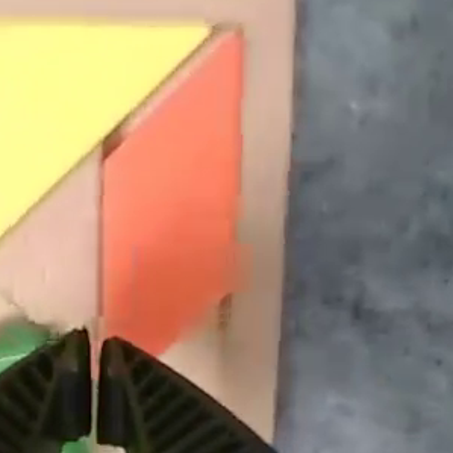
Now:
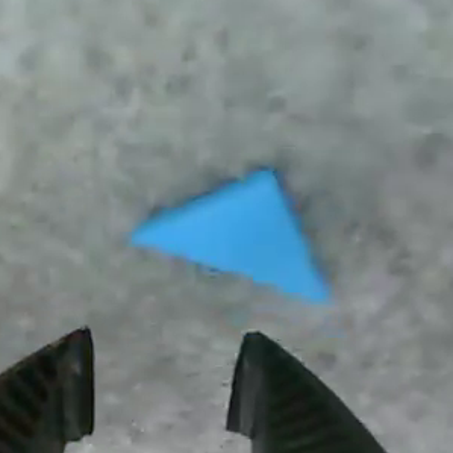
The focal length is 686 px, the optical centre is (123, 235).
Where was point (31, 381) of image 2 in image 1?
on the gripper
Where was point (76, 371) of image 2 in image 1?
on the gripper
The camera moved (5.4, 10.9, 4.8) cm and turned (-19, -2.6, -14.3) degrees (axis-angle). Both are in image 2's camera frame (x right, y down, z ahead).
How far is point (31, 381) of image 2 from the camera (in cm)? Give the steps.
Same point in image 1: it moves with the camera, so can't triangulate
Estimated depth ≈ 11.1 cm
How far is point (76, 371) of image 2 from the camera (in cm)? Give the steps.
Same point in image 1: it moves with the camera, so can't triangulate
Estimated depth ≈ 11.6 cm
